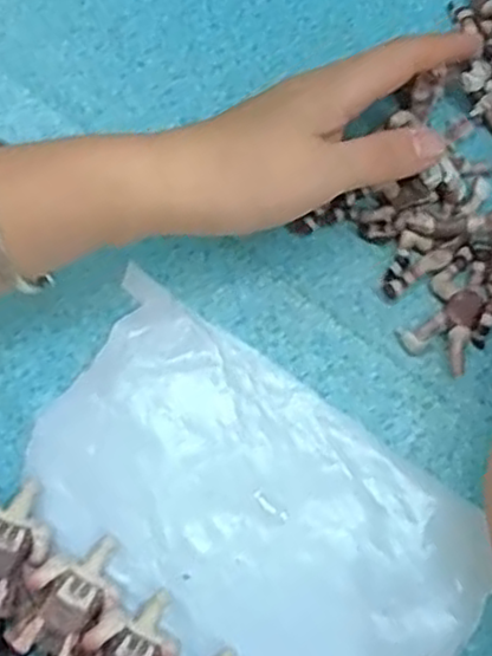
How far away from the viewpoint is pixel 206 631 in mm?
355

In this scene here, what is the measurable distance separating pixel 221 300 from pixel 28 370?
0.089m

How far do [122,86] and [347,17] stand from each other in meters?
0.118

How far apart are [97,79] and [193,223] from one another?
5.12 inches

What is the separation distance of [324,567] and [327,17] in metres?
0.259

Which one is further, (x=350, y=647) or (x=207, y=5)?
(x=207, y=5)

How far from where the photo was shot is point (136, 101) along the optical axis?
1.306 ft

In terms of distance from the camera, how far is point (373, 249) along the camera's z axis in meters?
0.375

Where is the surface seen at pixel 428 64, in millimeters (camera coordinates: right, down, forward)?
(78, -114, 333)

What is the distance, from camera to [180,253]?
1.256ft

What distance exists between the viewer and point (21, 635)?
0.339 m

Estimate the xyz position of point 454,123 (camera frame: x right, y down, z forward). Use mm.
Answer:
(100, -98, 374)

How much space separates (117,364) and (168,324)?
0.091 feet

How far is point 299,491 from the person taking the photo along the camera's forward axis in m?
0.360

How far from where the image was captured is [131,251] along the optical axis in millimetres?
383

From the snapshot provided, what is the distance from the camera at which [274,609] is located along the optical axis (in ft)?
1.161

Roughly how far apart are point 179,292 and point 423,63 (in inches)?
5.93

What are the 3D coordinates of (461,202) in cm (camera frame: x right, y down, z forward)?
(9.8, -5.7, 35.9)

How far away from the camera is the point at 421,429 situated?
1.178 feet

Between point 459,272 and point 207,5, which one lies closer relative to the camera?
point 459,272
